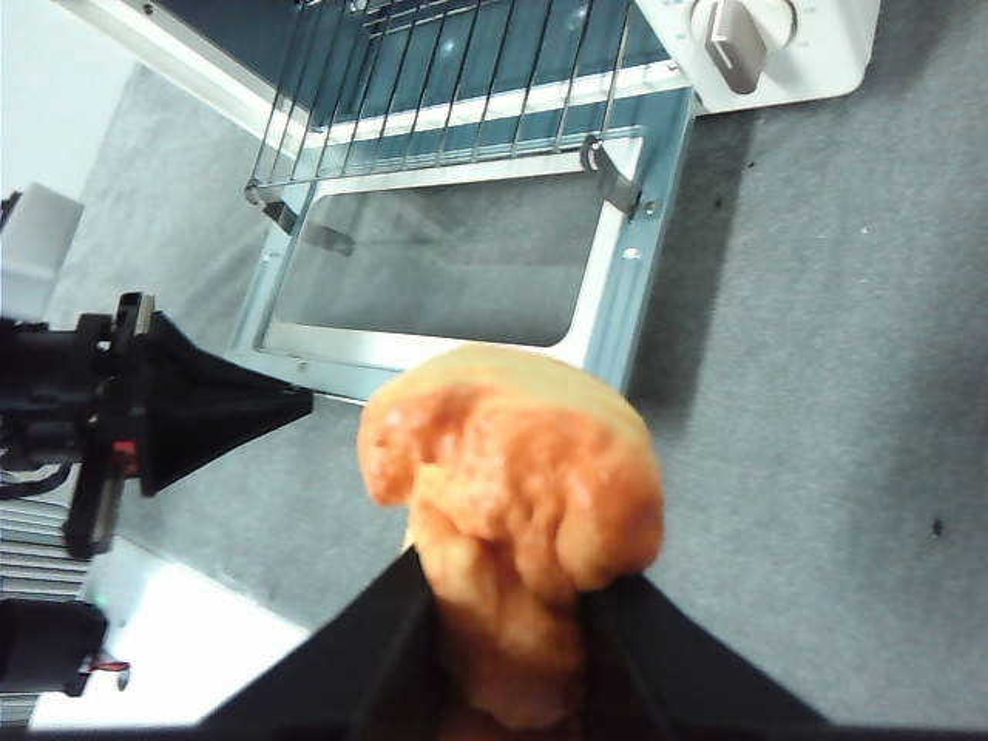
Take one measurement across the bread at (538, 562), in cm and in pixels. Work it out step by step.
True size: about 5.2 cm
Opposite edges: (472, 344), (578, 693)
Size in pixels = sqrt((578 - 472)^2 + (693 - 344)^2) = 365 px
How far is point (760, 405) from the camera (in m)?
0.286
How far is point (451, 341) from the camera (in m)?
0.352
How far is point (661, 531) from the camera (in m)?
0.093
